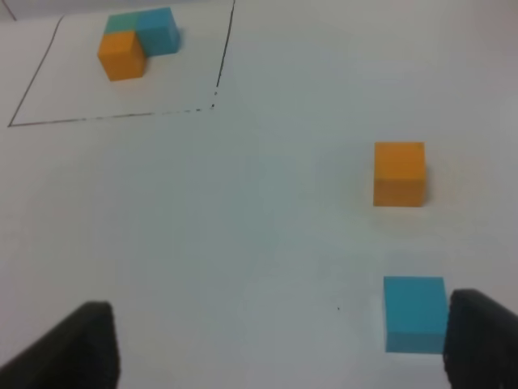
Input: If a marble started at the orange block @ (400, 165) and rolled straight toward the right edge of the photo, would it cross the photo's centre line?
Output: No.
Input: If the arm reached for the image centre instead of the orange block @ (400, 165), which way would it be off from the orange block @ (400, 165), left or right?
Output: Left.
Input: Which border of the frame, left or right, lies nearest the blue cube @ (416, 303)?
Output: Right.
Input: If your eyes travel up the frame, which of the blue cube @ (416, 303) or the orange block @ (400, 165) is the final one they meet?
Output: The orange block.
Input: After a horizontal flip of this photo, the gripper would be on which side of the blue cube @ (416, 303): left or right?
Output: Right.
